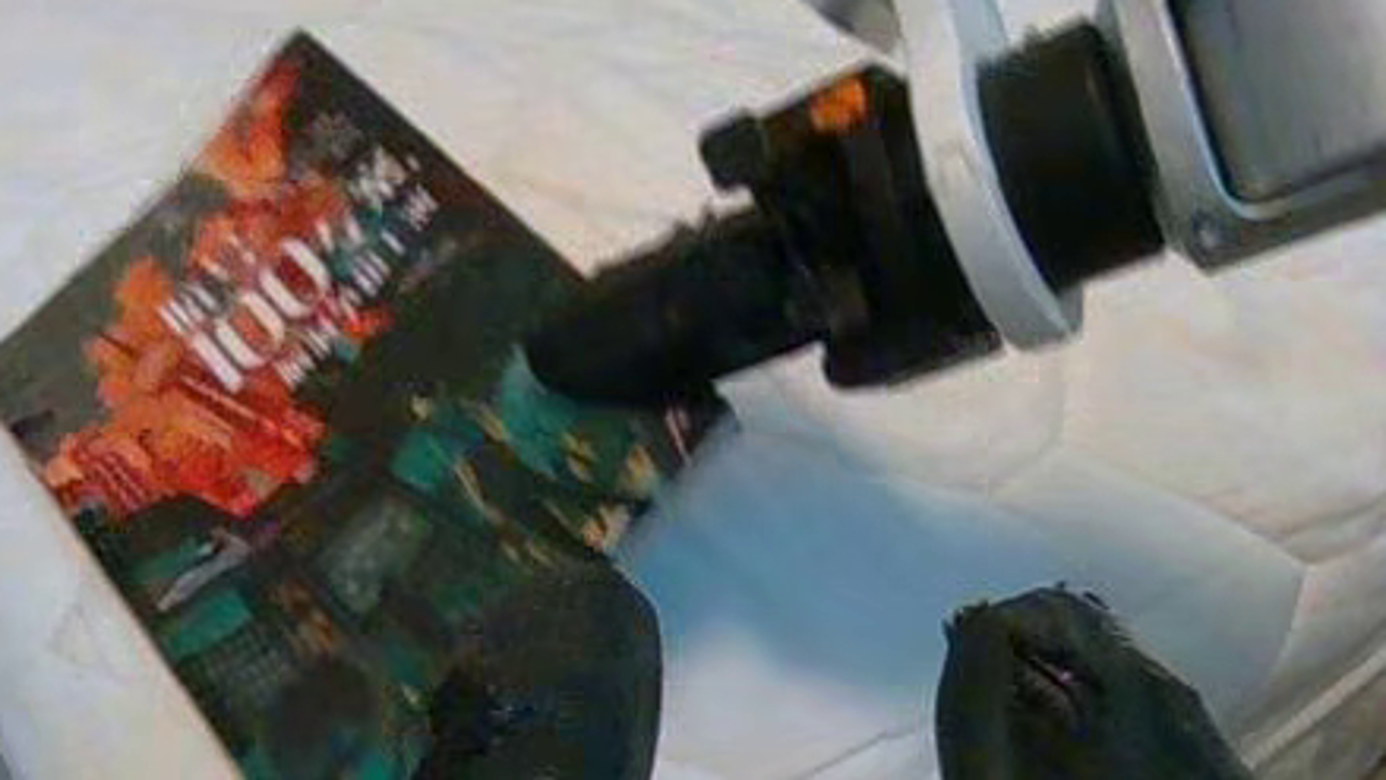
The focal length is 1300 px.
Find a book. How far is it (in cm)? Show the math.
Pixel: (282, 408)
Edges: (145, 625), (517, 221)
Apparent size = √((517 − 145)² + (625 − 221)²) = 549 px
Physical size ≈ 14.1 cm
Depth = focal length × physical size / apparent size = 1300 × 14.1 / 549 = 33.4 cm
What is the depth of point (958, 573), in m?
0.38
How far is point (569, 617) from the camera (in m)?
0.09
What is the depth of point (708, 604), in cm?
35.7
